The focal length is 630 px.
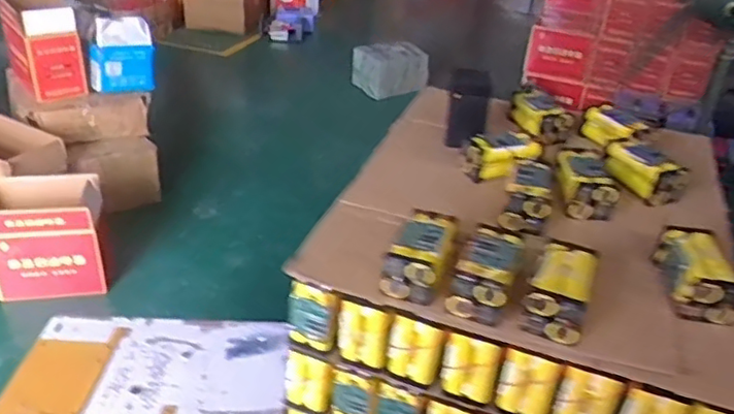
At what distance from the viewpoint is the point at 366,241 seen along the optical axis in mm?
1021

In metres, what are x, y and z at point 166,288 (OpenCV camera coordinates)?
(-0.747, 0.304, 2.338)

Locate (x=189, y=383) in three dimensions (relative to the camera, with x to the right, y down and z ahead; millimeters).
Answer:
(-388, 385, 1371)

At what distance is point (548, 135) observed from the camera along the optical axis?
4.690ft

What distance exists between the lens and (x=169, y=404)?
131.4cm

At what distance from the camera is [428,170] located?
4.144ft

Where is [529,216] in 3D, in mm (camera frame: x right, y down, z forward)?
(275, 16, 1068)

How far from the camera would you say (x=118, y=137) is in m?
2.714

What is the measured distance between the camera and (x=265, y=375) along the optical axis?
4.496 feet

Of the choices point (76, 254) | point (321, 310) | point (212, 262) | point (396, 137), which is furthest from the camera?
point (212, 262)

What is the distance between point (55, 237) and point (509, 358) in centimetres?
183.0

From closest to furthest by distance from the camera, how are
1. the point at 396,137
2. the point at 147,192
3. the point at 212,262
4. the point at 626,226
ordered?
the point at 626,226, the point at 396,137, the point at 212,262, the point at 147,192

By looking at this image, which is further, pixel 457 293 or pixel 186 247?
pixel 186 247

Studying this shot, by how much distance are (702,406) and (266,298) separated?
1.733m

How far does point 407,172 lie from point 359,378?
44.0cm

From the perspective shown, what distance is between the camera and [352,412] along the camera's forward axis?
105.4 cm

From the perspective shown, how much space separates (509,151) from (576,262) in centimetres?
33.9

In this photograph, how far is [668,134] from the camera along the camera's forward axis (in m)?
1.387

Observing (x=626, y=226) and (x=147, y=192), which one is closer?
(x=626, y=226)

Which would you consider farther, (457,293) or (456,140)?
(456,140)

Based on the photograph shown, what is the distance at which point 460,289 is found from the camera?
864mm

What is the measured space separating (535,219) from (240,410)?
722 mm

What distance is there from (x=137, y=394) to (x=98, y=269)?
1061mm
